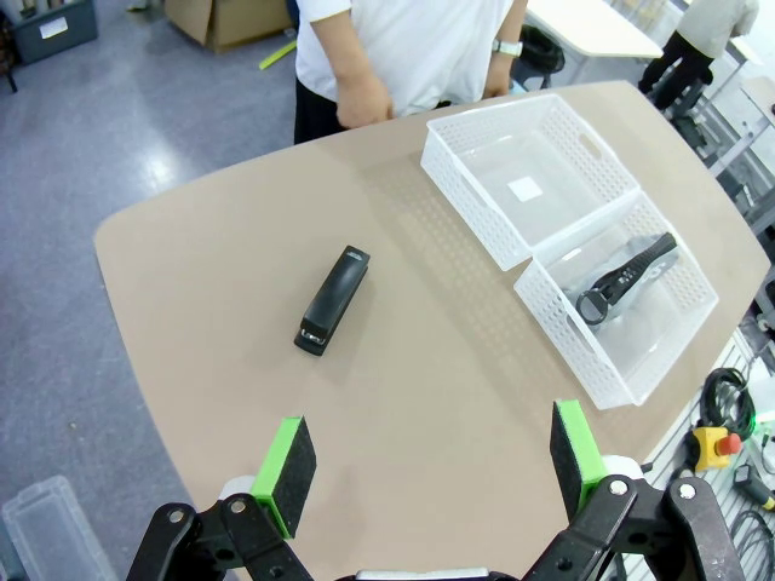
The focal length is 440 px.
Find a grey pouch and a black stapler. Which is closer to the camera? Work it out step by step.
Grey pouch: pixel (623, 277), depth ≈ 48.1 cm
Black stapler: pixel (333, 300), depth ≈ 42.0 cm
Depths: 42.0 < 48.1
Answer: black stapler
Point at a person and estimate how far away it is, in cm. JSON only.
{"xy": [412, 50], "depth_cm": 64.0}
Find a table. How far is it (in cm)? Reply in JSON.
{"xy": [400, 400], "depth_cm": 44.6}
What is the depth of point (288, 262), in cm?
48.3
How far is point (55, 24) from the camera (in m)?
1.535
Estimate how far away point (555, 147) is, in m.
0.685
